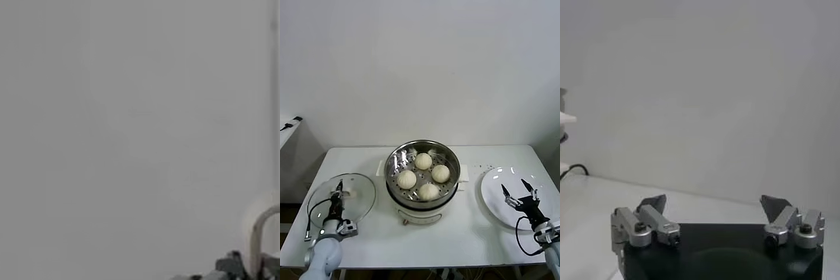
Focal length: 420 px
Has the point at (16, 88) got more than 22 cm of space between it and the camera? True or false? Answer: true
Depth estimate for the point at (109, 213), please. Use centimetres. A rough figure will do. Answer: 54
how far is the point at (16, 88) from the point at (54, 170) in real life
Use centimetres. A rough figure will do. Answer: 10
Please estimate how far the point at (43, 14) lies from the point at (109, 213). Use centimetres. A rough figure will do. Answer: 24
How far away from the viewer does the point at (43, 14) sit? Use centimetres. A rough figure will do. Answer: 50
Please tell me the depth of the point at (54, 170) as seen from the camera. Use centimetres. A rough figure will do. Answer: 53
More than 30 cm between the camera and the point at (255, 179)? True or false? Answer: true
